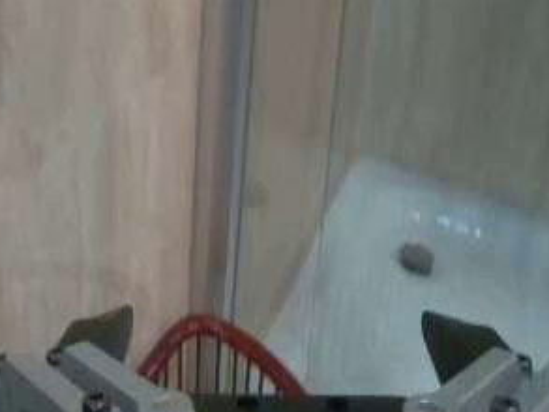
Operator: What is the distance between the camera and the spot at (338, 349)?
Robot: About 635 millimeters from the camera.
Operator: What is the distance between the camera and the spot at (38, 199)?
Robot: About 386 millimeters from the camera.
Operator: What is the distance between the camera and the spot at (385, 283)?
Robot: About 592 millimeters from the camera.
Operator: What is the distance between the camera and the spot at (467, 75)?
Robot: About 501 millimeters from the camera.
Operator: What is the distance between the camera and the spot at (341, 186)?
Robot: About 572 millimeters from the camera.
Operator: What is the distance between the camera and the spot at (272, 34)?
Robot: About 543 millimeters from the camera.
